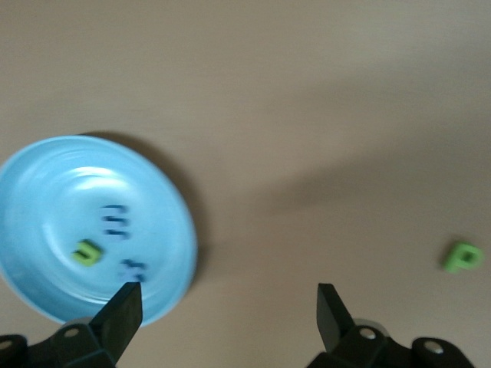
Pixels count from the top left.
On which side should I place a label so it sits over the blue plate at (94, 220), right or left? left
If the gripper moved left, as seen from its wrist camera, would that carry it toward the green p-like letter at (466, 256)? no
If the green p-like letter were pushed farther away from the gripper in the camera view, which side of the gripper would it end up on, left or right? right
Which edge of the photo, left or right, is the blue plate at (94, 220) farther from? right
